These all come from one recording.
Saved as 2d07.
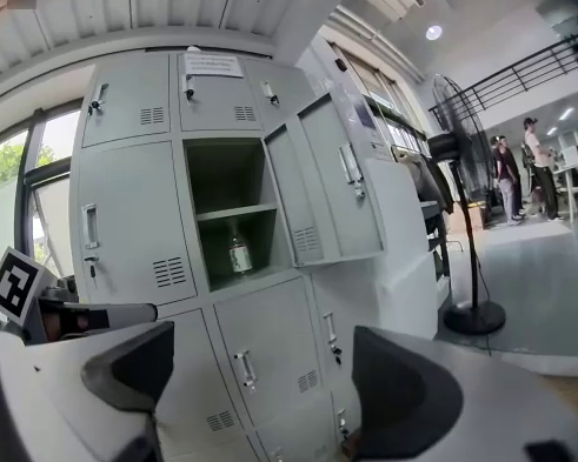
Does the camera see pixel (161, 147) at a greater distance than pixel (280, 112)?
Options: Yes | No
No

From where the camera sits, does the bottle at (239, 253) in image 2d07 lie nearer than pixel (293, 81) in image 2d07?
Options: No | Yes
Yes

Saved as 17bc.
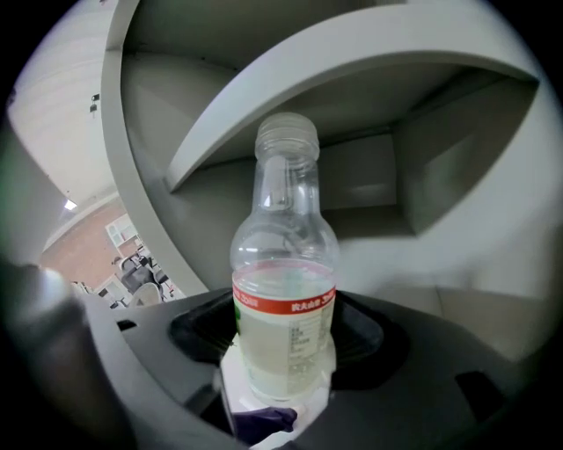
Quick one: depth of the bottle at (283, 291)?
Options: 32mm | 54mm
54mm

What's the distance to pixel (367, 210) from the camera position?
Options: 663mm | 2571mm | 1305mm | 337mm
337mm

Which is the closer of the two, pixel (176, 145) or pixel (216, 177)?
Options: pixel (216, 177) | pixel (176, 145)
pixel (176, 145)

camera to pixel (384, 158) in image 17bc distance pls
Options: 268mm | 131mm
268mm

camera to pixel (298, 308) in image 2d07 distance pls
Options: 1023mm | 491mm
491mm

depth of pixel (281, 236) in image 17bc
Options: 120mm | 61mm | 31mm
61mm

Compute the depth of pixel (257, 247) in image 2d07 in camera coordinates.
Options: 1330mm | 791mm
791mm

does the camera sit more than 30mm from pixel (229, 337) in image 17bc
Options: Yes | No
Yes

